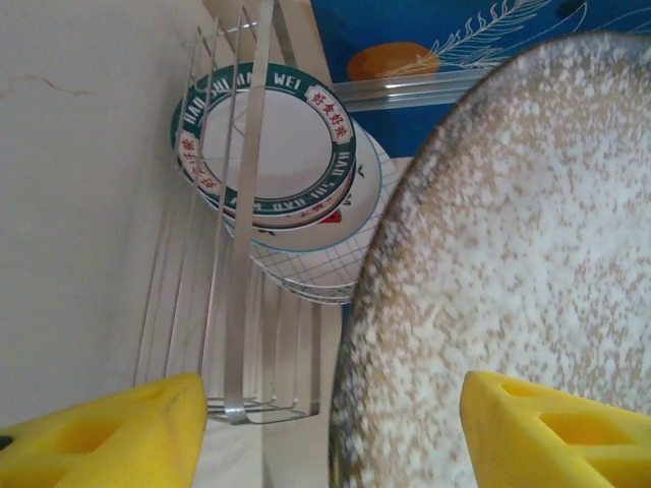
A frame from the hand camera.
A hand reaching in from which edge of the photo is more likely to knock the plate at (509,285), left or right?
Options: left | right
right
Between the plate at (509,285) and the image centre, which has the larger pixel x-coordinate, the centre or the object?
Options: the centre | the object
the object
